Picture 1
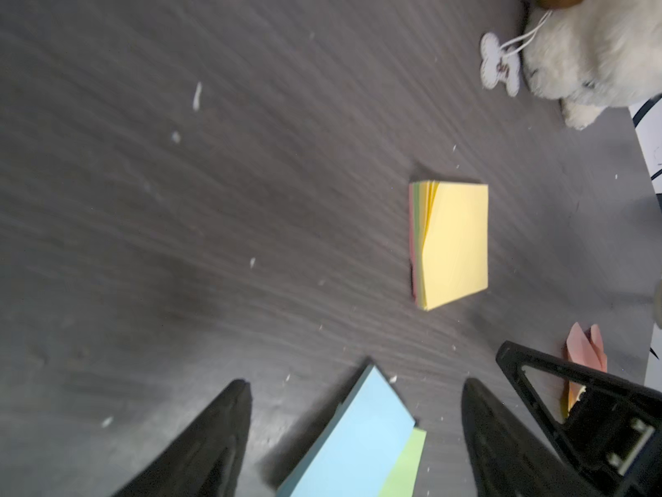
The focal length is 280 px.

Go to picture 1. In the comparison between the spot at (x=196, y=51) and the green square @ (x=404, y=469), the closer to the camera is the spot at (x=196, y=51).
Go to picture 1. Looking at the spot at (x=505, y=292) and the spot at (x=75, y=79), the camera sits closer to the spot at (x=75, y=79).
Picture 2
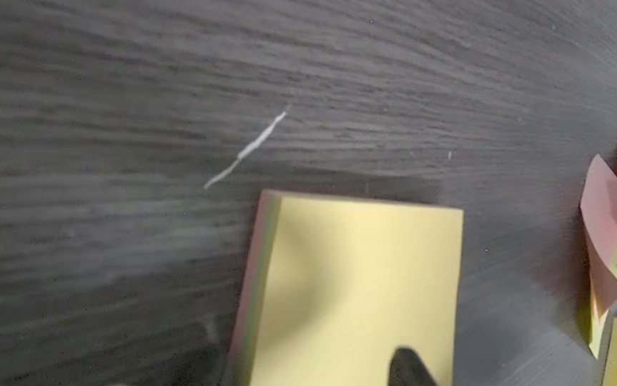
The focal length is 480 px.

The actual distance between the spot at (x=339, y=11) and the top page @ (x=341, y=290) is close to 0.058 metres.
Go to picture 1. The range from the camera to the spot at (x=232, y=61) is 0.117 metres.
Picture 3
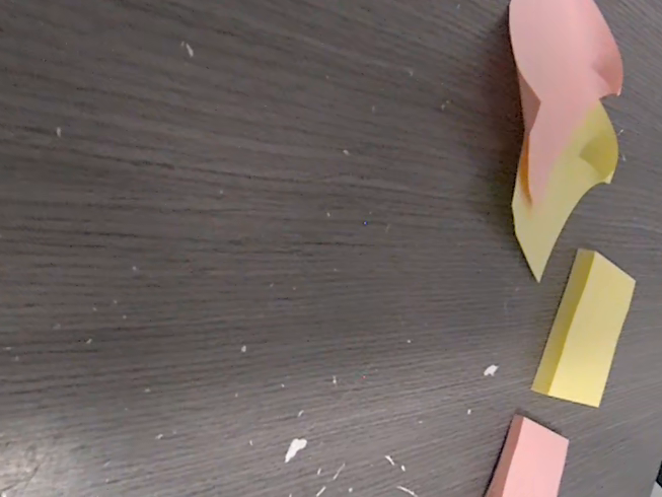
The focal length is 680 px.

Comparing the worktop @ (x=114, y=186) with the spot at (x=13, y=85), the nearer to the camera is the spot at (x=13, y=85).
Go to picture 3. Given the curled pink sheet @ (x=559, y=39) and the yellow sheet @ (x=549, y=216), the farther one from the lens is the yellow sheet.
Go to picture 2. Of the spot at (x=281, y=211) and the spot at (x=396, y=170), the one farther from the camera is the spot at (x=396, y=170).
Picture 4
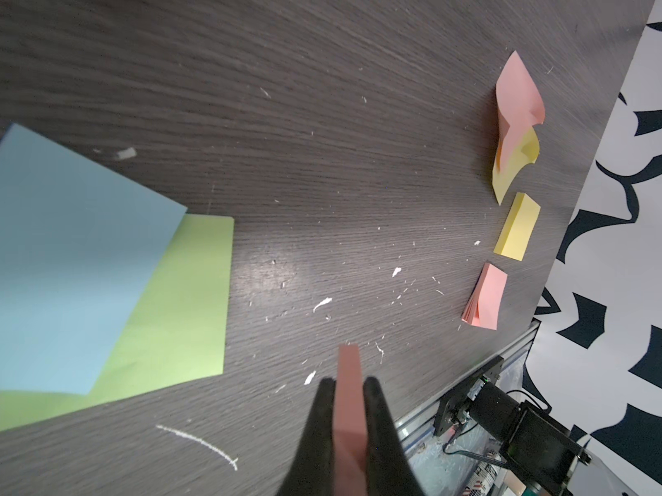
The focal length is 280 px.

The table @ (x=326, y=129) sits 0.150 metres from the camera.
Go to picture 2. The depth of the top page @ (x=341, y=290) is 0.111 metres.
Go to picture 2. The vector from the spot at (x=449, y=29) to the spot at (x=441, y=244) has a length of 0.058 metres.
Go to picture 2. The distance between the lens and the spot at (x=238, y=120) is 0.091 metres.
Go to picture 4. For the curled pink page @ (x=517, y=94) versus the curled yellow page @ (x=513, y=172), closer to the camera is the curled pink page.
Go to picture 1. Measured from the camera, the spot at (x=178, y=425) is 0.117 metres away.
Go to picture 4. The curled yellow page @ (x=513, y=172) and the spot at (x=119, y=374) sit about 0.367 metres from each other.
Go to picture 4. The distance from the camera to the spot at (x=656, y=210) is 0.486 metres.
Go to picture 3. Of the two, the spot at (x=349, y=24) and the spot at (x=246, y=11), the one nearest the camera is the spot at (x=246, y=11).
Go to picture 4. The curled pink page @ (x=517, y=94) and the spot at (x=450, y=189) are 0.102 metres apart.
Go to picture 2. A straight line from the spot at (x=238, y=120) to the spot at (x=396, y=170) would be 0.056 metres long.
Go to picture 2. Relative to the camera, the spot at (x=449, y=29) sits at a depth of 0.137 metres.
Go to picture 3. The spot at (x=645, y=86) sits 0.405 metres from the camera.
